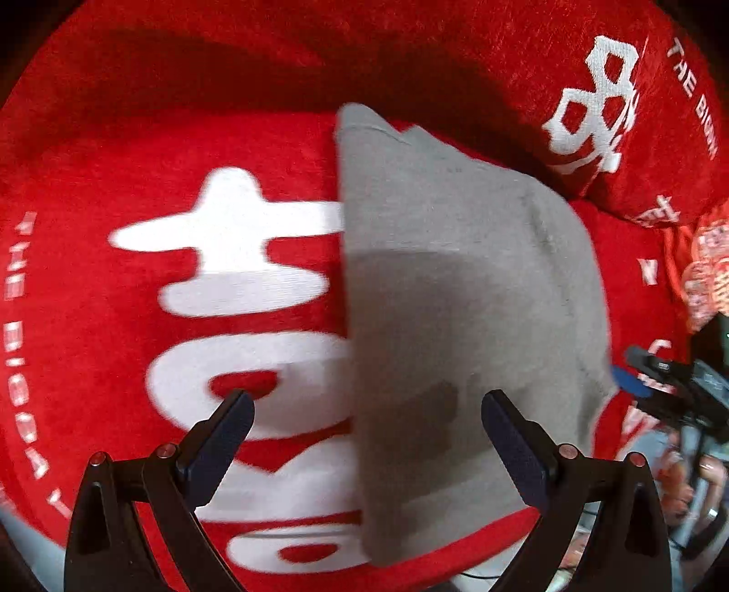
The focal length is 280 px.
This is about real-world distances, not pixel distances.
Determine the distance from point (228, 126) to point (425, 297). -> 17.8 cm
Distance, point (417, 273) to point (255, 201)? -> 11.0 cm
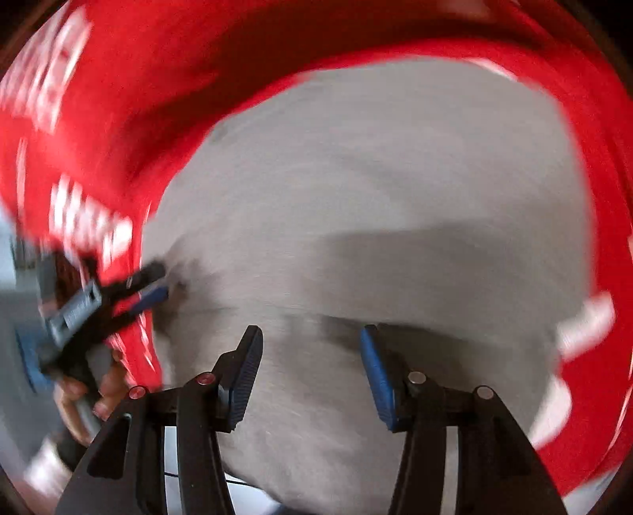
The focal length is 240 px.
Determine the distance from point (114, 178) to point (366, 173). -> 44.8 cm
Distance, point (317, 237) to point (169, 325)? -> 20.9 cm
